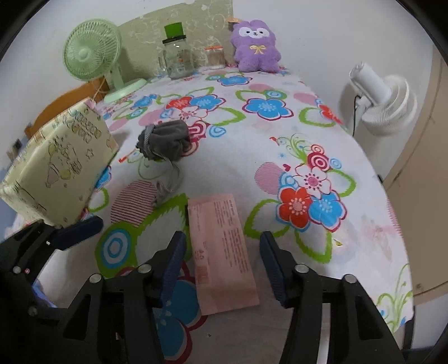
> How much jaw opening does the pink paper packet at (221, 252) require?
About 4.0 centimeters across.
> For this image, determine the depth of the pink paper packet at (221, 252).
It's roughly 12.0 centimeters from the lens.
